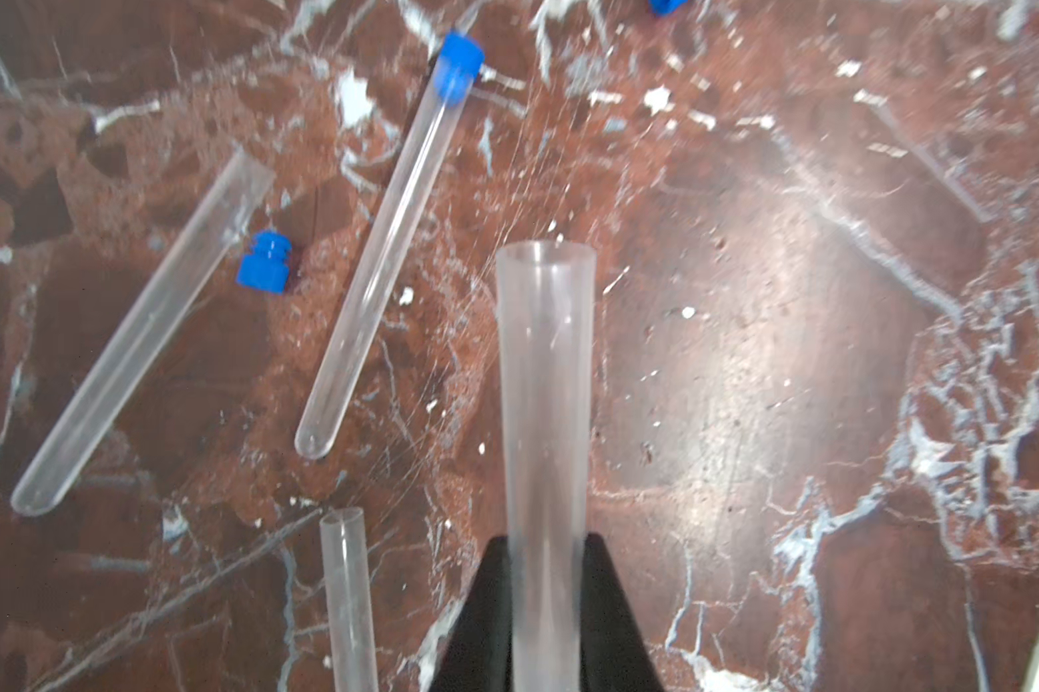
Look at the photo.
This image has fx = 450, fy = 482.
> Confirm or deny: the tube at pixel (217, 221) is wider than 31 millimeters. Yes or no?
No
> Give me the range from the camera to the tube at pixel (217, 221).
About 178 millimeters
